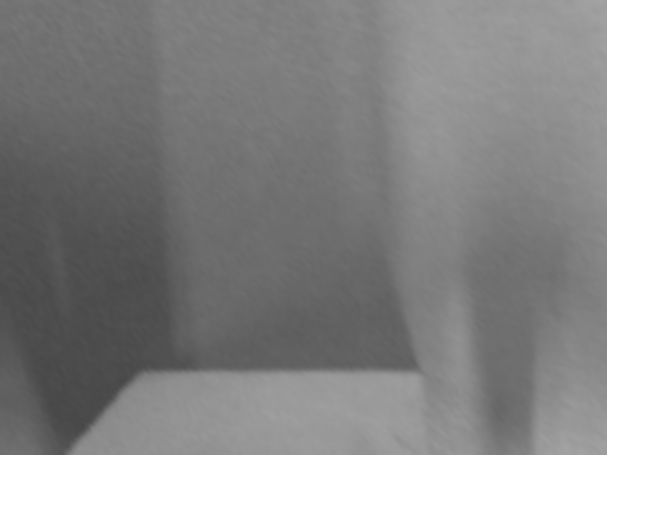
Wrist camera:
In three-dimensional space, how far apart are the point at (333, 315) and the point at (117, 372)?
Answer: 4.6 cm
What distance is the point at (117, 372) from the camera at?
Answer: 17.9 cm
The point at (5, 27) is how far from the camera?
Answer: 17.1 cm
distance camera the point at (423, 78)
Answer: 16.6 cm
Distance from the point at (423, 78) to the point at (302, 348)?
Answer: 5.9 cm
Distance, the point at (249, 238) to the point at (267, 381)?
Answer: 2.9 cm
